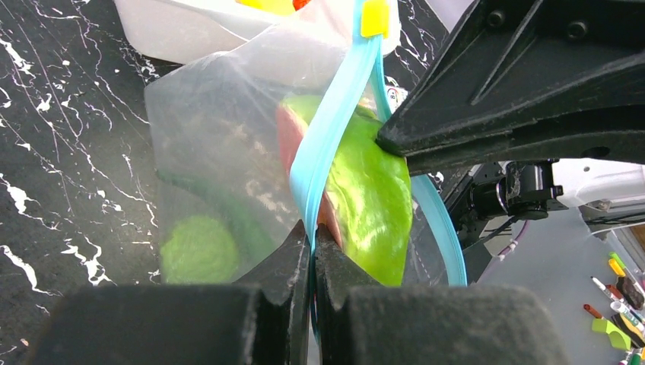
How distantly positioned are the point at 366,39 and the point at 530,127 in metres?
0.073

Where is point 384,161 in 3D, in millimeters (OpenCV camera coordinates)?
(27, -10, 132)

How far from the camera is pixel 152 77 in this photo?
0.393 metres

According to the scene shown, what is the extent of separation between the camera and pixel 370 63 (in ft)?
0.413

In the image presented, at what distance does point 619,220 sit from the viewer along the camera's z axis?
0.672 meters

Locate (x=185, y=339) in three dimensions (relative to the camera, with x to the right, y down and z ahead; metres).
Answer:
(-0.012, 0.014, 0.031)

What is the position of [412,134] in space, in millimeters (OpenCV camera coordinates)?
(36, -19, 123)

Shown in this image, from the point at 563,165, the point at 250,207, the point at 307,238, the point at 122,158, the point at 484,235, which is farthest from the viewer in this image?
the point at 484,235

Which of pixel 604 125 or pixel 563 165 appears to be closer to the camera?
pixel 604 125

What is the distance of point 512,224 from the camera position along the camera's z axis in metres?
0.597

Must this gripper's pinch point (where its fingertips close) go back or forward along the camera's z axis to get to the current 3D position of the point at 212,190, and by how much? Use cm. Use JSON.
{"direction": "forward", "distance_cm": 21.6}

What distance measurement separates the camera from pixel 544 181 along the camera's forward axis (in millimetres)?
444

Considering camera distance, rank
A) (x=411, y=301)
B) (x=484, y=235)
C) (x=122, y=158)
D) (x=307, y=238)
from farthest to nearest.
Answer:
(x=484, y=235)
(x=122, y=158)
(x=307, y=238)
(x=411, y=301)

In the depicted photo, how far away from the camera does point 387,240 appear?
124 mm

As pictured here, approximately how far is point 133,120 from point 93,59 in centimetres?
8.3

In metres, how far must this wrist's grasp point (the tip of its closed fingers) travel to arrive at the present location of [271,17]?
0.256

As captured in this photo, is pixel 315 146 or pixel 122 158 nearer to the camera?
pixel 315 146

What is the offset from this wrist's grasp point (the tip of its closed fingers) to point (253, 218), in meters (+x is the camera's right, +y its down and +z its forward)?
(-0.062, 0.015, 0.183)

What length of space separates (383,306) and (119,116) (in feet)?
1.365

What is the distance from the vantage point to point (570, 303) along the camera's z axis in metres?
0.622

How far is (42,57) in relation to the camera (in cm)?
34.9

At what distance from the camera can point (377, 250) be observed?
0.122 metres

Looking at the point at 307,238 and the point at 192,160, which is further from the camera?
the point at 192,160

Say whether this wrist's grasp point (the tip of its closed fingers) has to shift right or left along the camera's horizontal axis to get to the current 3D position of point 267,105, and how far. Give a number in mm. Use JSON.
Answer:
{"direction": "left", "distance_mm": 48}

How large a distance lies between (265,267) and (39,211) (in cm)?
34.3

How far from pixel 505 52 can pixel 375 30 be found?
4.8 cm

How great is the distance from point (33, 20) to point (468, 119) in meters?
0.461
